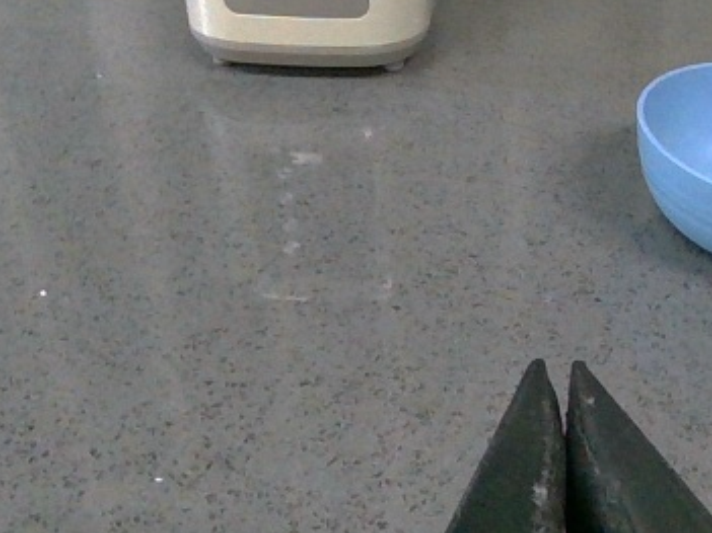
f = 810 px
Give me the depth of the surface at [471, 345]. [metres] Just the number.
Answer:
0.313
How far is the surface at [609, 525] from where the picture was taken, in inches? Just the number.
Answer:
2.9
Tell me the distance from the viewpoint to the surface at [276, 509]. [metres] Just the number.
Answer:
0.262
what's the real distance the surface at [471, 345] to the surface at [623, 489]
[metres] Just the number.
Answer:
0.241
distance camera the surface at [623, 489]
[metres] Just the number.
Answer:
0.074
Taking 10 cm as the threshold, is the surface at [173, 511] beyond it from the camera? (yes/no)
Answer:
Yes
